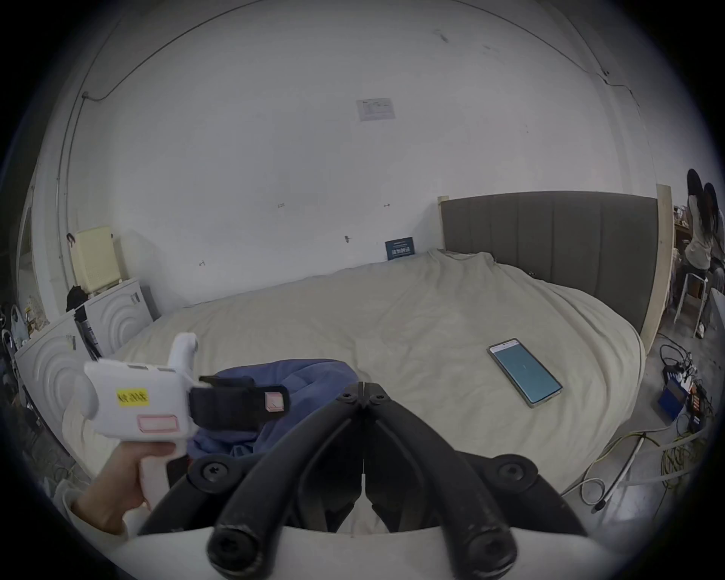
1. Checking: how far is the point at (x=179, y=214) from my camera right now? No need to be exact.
About 1.04 m
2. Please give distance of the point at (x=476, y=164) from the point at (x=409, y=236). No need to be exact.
About 0.72 m
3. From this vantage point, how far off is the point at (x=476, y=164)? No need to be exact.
About 1.16 m
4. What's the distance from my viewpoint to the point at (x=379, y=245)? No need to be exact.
About 1.27 m
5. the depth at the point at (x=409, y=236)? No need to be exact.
About 1.27 m
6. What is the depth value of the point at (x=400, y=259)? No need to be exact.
About 1.21 m
